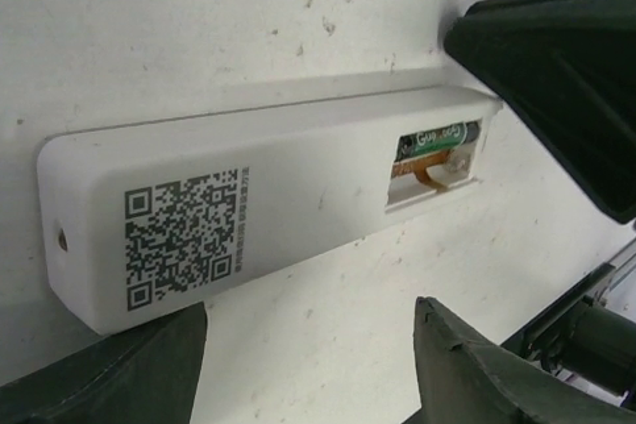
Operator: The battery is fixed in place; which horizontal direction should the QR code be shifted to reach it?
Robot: right
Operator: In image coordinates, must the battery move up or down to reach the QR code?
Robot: down
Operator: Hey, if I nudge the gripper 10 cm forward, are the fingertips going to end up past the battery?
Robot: yep
